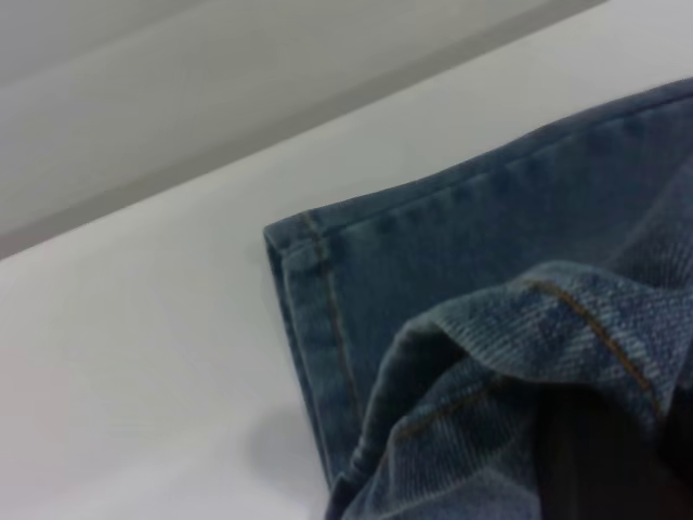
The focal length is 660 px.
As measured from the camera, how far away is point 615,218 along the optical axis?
279 mm

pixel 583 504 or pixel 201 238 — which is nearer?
pixel 583 504

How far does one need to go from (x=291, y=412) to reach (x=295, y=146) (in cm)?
13.0

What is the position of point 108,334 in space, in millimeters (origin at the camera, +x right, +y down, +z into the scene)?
(-105, 29, 287)

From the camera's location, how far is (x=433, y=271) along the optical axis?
0.912 feet

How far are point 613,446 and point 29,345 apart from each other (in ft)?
0.845

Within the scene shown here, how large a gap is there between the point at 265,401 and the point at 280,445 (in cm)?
1.9

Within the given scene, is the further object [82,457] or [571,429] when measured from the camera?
[82,457]

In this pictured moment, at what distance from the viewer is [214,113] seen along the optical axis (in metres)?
0.337

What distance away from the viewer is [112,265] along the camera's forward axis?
299 mm

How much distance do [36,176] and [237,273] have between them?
0.381 feet

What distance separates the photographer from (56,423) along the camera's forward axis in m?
0.274

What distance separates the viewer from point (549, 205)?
283mm

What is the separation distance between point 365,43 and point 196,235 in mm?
137

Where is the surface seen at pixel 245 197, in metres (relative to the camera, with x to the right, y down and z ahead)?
(-0.051, -0.033, 0.313)

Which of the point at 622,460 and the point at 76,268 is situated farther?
the point at 76,268

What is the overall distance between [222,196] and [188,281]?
0.147 feet

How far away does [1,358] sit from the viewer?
0.282 meters

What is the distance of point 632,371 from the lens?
0.106 meters

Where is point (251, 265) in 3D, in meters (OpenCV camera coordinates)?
(-0.046, 0.000, 0.298)

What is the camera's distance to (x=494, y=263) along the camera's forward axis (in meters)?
0.275
